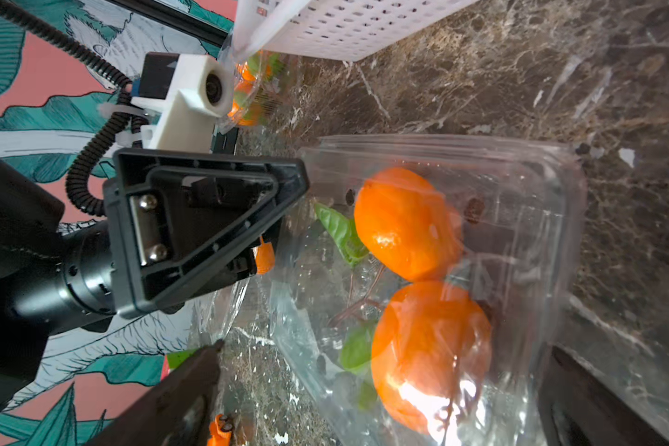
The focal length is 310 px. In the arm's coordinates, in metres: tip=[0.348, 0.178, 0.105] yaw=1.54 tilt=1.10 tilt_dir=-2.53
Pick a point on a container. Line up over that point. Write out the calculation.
Container: pixel (414, 361)
Spot straight below the gripper: (482, 344)
Offset right in the picture ≈ -0.020 m
Offset up in the picture ≈ -0.007 m
Picture right, in the arm's axes = (cos(yaw), sin(yaw)) = (cos(1.54), sin(1.54)) = (0.031, 1.000)
Picture up, in the arm's axes = (-sin(yaw), cos(yaw)) = (-1.000, 0.031)
Move = offset right · picture right + offset up · picture up = -0.020 · (0.031, 1.000) + (-0.007) · (-1.000, 0.031) = (0.006, -0.020) m
Target = tip + move = (0.348, 0.178) + (0.006, -0.020) = (0.354, 0.158) m
Length of the move = √(0.006² + (-0.020)²) = 0.021 m
Lined up to begin with (within 0.02 m)? 0.021 ≥ 0.02, so no
